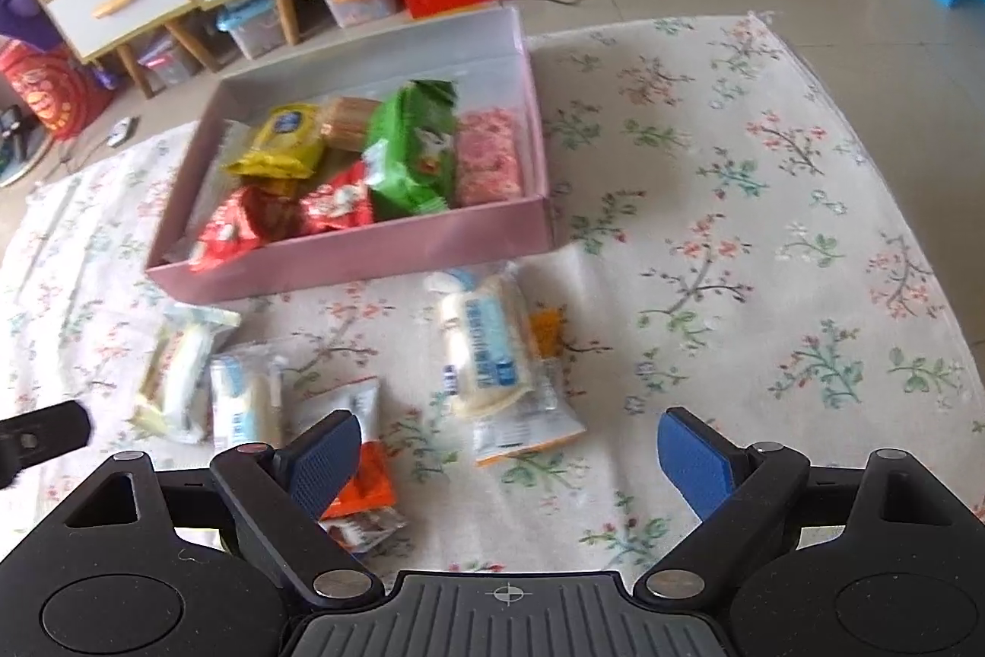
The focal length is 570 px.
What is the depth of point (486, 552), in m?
0.225
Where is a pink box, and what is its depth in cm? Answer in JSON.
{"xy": [478, 49], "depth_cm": 40.2}
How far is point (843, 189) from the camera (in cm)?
28.9
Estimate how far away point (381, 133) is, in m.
0.316
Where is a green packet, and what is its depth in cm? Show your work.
Pixel: (410, 135)
Endpoints: (365, 149), (453, 149)
Size in pixels = 453 - 365 = 88 px
Physical size ≈ 5.1 cm
Distance from the camera = focal length × physical size / size in pixels = 570 × 5.1 / 88 = 33.0 cm
